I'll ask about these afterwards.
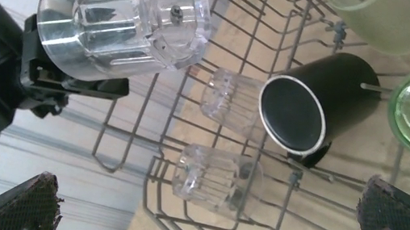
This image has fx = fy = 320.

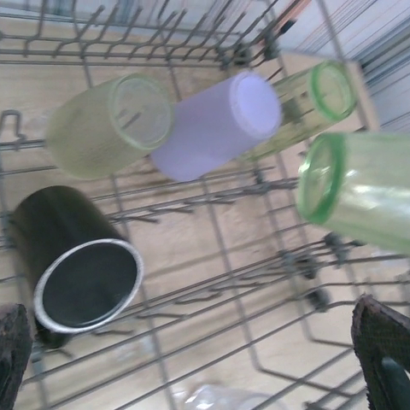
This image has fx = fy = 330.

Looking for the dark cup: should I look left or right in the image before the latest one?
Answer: right
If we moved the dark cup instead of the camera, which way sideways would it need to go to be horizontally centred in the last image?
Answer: right
